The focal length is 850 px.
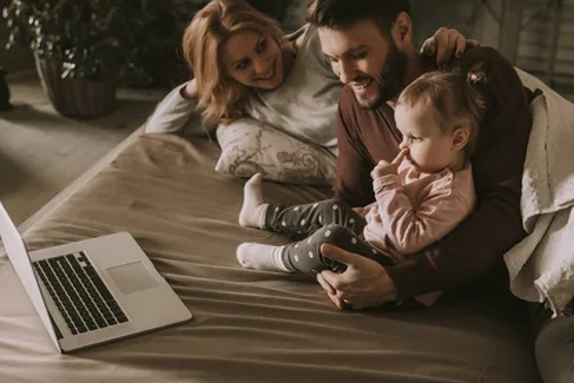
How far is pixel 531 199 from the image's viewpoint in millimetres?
1518

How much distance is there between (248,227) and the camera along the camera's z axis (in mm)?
1922

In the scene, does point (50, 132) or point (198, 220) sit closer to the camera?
point (198, 220)

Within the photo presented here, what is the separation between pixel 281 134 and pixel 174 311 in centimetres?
71

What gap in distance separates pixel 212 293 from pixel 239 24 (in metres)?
0.77

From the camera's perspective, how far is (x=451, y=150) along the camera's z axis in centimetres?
156

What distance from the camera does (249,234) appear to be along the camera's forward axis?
189 cm

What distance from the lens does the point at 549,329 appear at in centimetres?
147

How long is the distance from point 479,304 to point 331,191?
588 mm

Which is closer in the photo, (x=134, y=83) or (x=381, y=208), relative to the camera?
(x=381, y=208)

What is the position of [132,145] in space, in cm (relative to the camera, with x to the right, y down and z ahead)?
(-42, -12, 231)

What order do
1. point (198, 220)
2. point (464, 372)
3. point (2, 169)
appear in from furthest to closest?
point (2, 169) > point (198, 220) > point (464, 372)

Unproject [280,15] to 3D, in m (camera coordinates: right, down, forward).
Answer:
(-0.03, -0.80, 3.83)

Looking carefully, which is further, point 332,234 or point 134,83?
point 134,83

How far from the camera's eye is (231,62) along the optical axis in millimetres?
2140

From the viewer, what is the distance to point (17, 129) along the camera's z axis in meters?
3.49

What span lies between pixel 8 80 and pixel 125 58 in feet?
2.71

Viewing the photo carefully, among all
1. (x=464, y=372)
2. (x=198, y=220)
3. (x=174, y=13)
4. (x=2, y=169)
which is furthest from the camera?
(x=174, y=13)

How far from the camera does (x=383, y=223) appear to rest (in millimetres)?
1619

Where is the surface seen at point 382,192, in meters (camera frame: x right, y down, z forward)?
(0.18, 0.00, 1.61)

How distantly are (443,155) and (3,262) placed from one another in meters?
0.93

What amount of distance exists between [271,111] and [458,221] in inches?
30.9

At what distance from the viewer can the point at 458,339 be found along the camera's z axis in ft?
4.92
